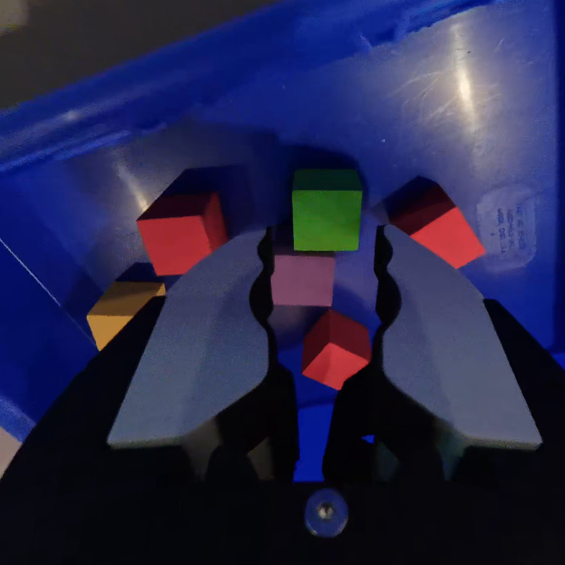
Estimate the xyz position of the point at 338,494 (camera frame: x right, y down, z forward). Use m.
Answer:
(0.008, 0.029, 0.054)

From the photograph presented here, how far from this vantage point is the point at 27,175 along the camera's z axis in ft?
0.547

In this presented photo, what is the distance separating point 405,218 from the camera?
5.76 inches

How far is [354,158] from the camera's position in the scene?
5.79 inches

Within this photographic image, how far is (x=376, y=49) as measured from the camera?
12.3 cm

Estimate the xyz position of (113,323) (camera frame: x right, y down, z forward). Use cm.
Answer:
(-7.2, 1.7, 17.7)

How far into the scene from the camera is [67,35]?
135 mm

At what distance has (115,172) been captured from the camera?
16.2 centimetres

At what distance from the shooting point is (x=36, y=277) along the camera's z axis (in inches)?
7.86

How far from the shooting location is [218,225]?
0.160 meters

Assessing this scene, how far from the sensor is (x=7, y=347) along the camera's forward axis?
18.3 centimetres

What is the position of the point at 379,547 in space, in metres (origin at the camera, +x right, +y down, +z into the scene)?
(0.013, 0.033, 0.048)
